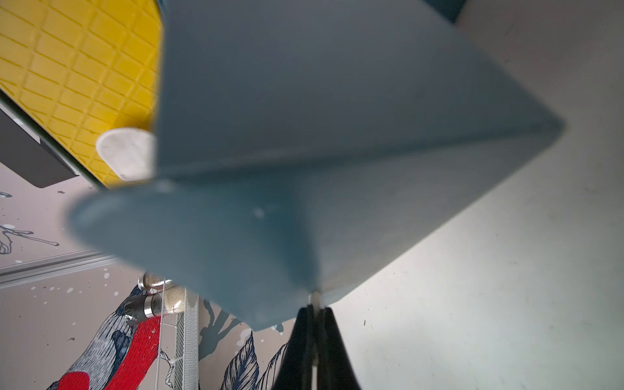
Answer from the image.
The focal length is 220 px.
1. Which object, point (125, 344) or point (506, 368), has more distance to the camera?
point (125, 344)
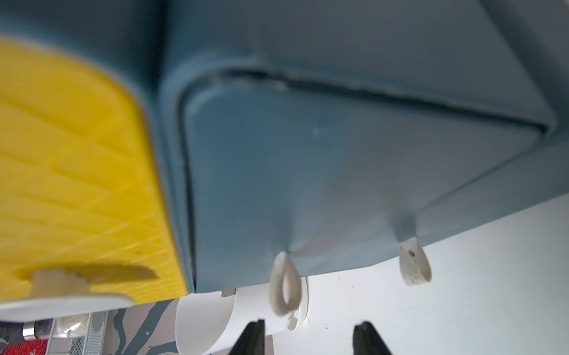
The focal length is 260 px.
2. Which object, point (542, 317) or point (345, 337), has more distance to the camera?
point (345, 337)
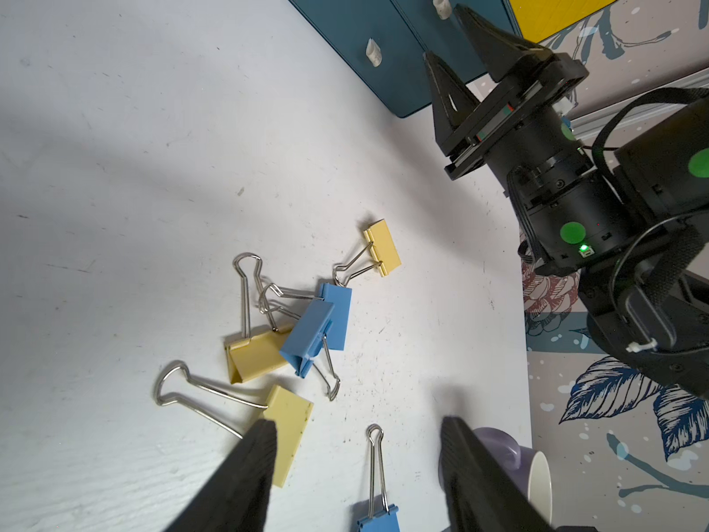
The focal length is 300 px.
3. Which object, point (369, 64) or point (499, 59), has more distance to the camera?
point (369, 64)
